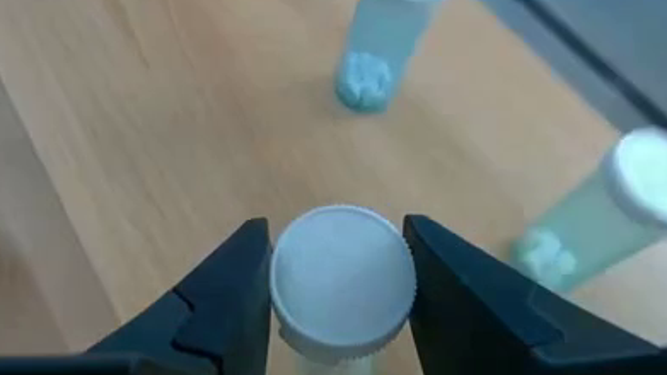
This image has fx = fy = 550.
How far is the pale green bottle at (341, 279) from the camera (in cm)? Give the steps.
True size ≈ 2.7 cm
Edges: (299, 352), (379, 215)
Size in pixels = √((379 - 299)² + (352 - 215)²) = 159 px
Distance = focal length × true size / size in pixels = 550 × 2.7 / 159 = 9.3 cm
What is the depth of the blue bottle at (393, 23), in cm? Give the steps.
True size ≈ 2.3 cm
Edges: (354, 13), (424, 32)
Size in pixels = √((424 - 354)² + (32 - 13)²) = 73 px
Distance = focal length × true size / size in pixels = 550 × 2.3 / 73 = 17.3 cm
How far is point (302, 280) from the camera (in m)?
0.09
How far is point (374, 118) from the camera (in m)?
0.21
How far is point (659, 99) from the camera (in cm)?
165.3
